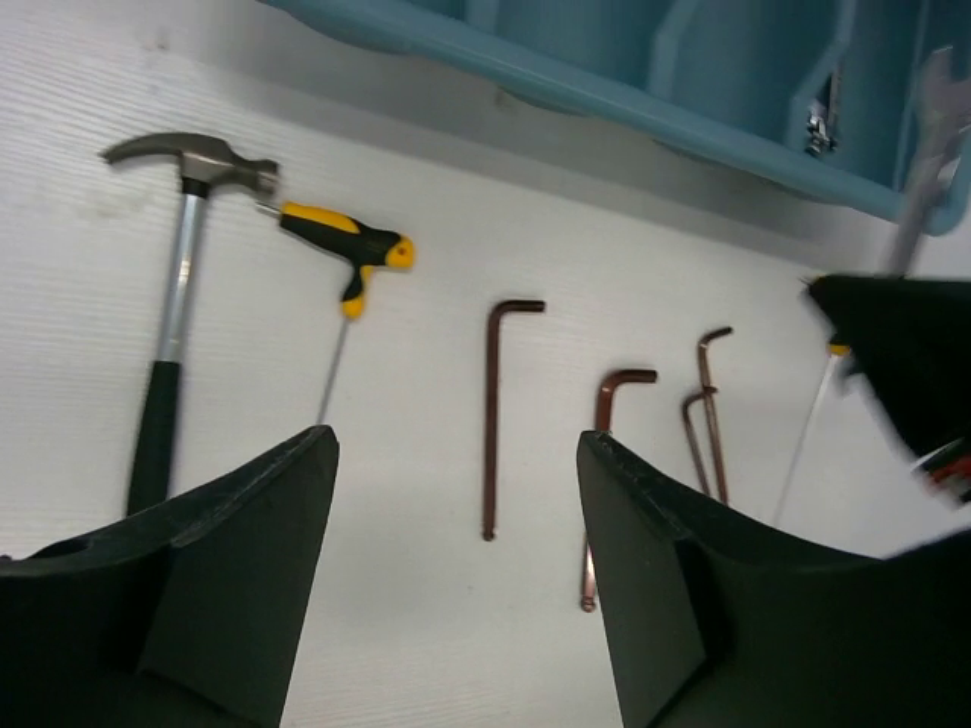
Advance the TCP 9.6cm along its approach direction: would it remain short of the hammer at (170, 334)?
Yes.
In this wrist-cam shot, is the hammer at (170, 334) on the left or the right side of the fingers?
left
